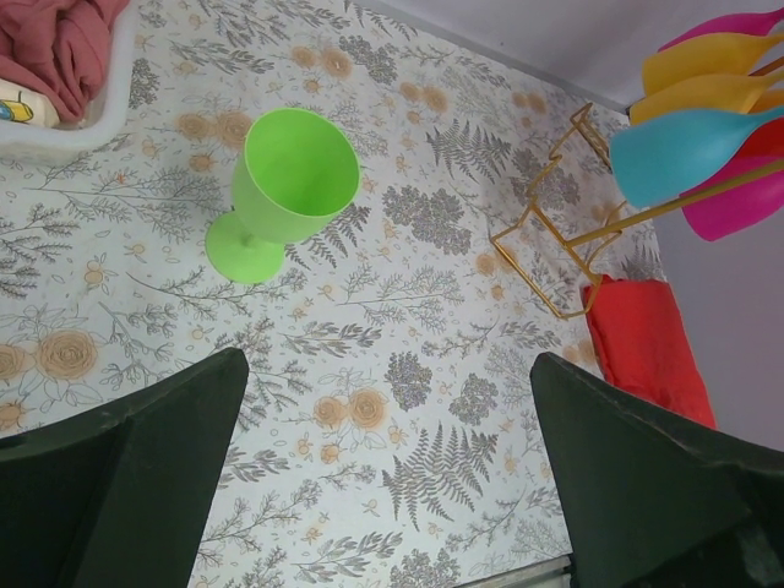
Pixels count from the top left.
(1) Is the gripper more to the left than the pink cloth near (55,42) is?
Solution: No
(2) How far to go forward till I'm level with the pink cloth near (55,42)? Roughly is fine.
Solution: 26 centimeters
